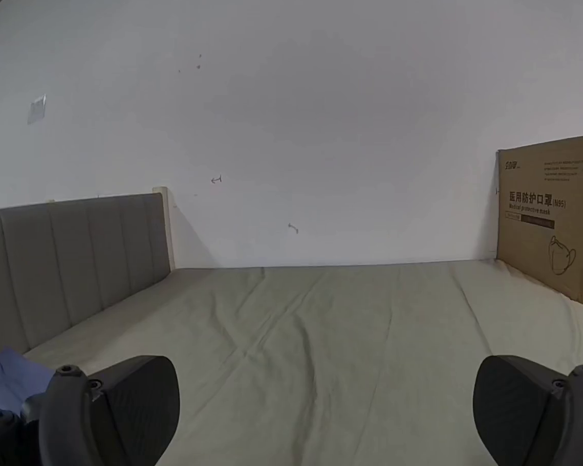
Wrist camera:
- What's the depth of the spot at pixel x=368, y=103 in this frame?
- 1.115 m
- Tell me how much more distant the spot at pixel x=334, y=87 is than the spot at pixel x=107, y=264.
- 0.259 m
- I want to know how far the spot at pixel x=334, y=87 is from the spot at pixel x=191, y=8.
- 0.875 m
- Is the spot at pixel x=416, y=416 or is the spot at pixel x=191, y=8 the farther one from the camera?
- the spot at pixel x=191, y=8
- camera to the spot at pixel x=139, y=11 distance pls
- 1.169 m
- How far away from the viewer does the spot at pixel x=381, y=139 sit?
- 1.132 m
